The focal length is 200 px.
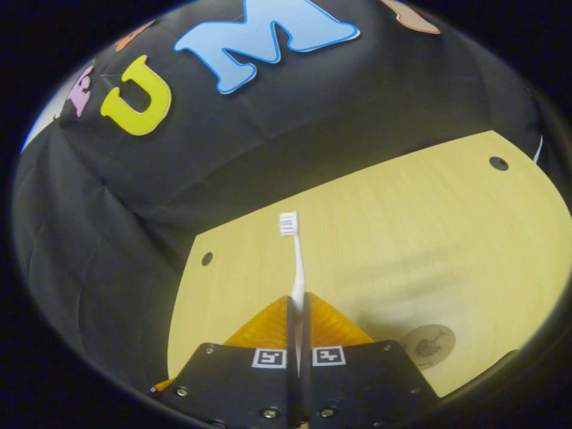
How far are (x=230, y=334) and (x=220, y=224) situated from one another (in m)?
0.54

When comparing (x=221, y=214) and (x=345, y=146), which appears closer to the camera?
(x=345, y=146)

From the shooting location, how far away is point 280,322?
0.336 feet

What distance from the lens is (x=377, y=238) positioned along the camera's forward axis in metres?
0.33

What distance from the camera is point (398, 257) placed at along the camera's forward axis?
282mm

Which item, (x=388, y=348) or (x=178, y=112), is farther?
(x=178, y=112)

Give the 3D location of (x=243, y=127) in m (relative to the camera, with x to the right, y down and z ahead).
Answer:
(-0.111, -0.256, 0.440)

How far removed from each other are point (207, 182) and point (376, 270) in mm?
575

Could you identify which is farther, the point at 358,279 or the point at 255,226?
the point at 255,226

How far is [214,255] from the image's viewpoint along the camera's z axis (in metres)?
0.58

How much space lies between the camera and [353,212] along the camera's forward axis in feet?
1.33

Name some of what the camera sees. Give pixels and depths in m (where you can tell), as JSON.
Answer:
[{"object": "toothbrush", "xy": [300, 280], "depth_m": 0.154}, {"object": "coaster", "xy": [428, 345]}]

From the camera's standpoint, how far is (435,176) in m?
0.33

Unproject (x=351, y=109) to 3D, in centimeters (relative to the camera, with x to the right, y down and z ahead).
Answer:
(14.4, -27.4, 35.5)

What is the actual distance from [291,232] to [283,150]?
37.7 cm

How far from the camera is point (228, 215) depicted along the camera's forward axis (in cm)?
73.1

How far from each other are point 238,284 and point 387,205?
40.8 cm

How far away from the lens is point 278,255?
437mm
